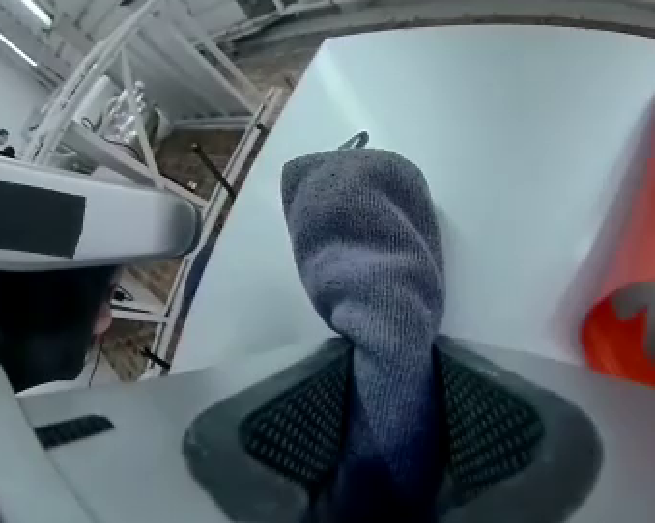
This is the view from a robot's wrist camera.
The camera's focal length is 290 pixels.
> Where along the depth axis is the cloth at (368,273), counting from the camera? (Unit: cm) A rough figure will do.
10 centimeters
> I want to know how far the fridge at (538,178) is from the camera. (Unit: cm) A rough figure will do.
10 centimeters
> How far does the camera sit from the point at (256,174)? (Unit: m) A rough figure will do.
0.20 meters
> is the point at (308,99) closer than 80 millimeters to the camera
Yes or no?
no
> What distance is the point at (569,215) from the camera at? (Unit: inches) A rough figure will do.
4 inches
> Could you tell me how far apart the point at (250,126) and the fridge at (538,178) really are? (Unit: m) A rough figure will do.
1.18 meters
